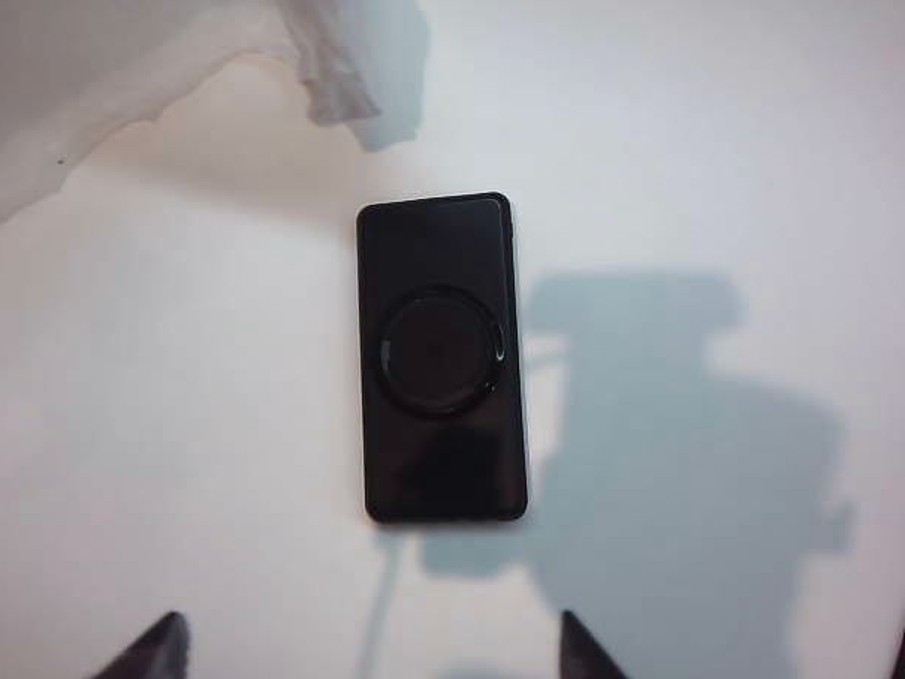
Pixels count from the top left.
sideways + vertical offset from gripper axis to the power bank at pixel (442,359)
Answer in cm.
right by 0.8 cm, down by 7.1 cm
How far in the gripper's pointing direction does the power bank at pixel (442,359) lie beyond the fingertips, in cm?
18.4 cm
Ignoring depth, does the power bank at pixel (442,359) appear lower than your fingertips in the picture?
no
